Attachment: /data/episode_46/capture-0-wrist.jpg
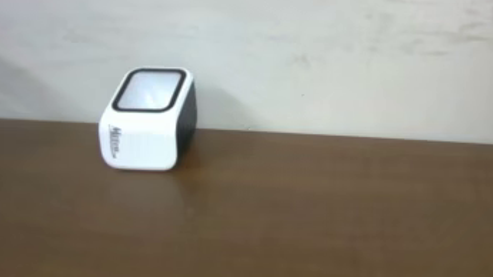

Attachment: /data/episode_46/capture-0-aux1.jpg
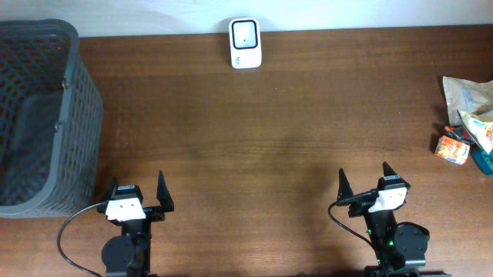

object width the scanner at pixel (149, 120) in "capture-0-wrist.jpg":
0.114 metres
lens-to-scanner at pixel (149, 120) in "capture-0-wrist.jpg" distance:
0.519 metres
